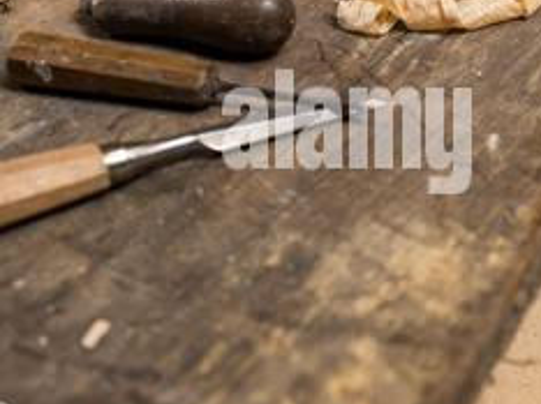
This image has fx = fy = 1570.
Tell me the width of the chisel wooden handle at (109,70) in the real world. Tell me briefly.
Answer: 26 millimetres, roughly.
